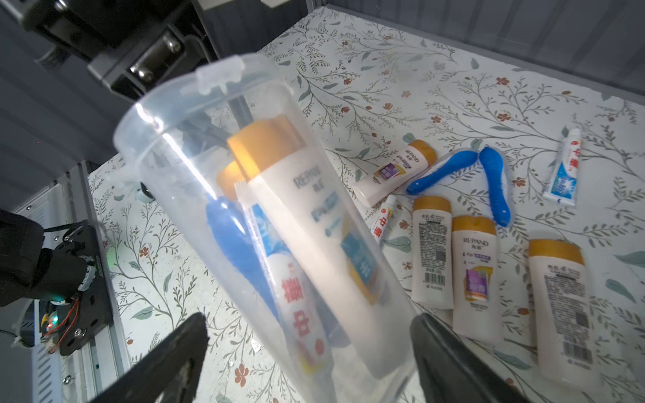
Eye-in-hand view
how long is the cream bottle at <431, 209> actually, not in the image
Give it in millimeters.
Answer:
120
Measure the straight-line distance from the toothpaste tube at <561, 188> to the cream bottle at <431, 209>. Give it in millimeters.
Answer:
154
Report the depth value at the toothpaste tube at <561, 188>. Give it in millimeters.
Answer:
270
